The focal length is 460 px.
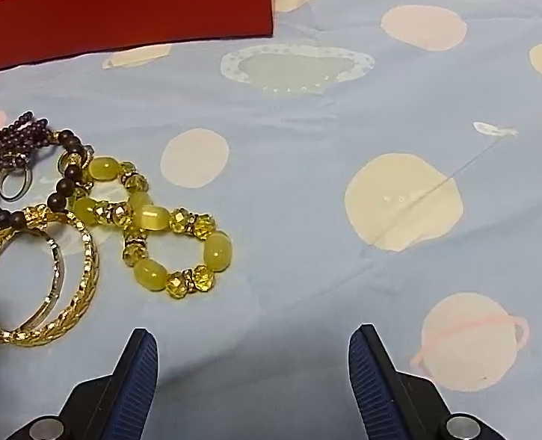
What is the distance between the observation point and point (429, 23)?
229 mm

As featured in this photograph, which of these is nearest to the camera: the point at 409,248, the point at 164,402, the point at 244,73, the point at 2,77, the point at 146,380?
the point at 146,380

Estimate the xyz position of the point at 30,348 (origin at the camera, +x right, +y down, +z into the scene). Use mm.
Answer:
(-92, 49, 156)

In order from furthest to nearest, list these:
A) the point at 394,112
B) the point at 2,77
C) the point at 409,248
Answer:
the point at 2,77 > the point at 394,112 > the point at 409,248

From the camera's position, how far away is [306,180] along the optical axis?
183 millimetres

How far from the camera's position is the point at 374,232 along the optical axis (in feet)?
0.554

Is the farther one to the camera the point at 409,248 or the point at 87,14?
the point at 87,14

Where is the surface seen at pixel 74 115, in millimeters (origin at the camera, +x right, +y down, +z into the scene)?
(-99, -53, 215)

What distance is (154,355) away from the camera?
119 mm

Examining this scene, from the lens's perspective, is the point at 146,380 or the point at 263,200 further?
the point at 263,200

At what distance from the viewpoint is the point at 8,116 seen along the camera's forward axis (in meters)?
0.221

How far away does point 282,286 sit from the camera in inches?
6.36

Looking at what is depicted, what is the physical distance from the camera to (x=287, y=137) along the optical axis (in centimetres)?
19.5

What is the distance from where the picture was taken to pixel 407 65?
21.2 centimetres

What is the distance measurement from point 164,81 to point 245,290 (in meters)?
0.118

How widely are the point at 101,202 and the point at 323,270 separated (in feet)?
0.296

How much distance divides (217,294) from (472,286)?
0.300 feet

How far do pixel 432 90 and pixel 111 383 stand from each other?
0.183 metres

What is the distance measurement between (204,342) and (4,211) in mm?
104

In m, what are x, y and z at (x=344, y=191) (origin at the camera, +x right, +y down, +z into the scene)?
(0.029, -0.011, 0.179)

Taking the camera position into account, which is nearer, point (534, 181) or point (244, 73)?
point (534, 181)

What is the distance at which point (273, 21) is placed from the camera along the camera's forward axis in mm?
221

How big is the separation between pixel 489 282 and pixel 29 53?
26.4 cm
